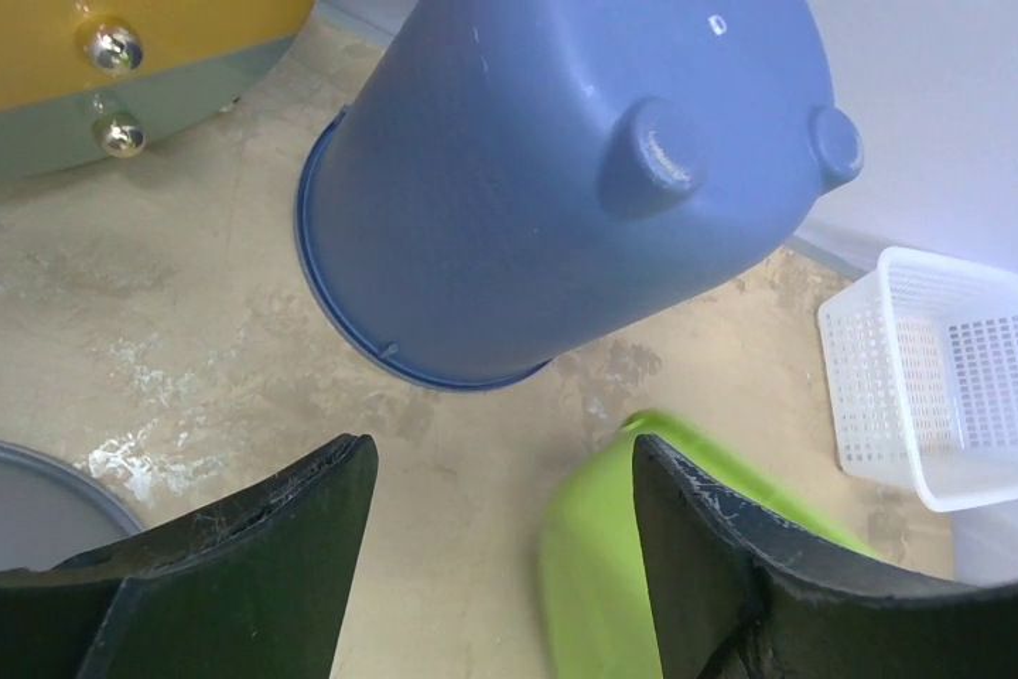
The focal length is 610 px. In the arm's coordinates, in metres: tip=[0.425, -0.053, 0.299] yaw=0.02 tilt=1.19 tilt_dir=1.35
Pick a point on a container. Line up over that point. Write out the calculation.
Container: at (580, 152)
Where the gripper would land: (291, 490)
Gap right in the image ≈ 0.042 m
Gap up in the image ≈ 0.110 m
Image right, in the arm's axes = (cos(yaw), sin(yaw)) = (cos(0.02), sin(0.02)) = (1.000, 0.020)
Image up, in the arm's axes = (-sin(yaw), cos(yaw)) = (-0.020, 1.000)
Move = gap right × image right + gap up × image up = 0.042 × (1.000, 0.020) + 0.110 × (-0.020, 1.000) = (0.040, 0.111) m
Target = tip + move = (0.425, -0.053) + (0.040, 0.111) = (0.465, 0.058) m
Length of the move = √(0.040² + 0.111²) = 0.118 m
Lined up before moving (within 0.02 m)? 0.118 ≥ 0.02, so no
